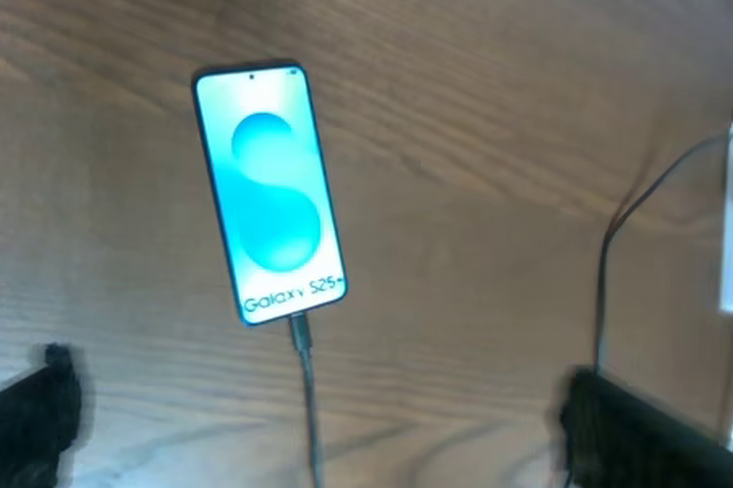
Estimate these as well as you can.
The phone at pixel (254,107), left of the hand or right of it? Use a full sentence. With respect to the fingers, the phone is located on the left.
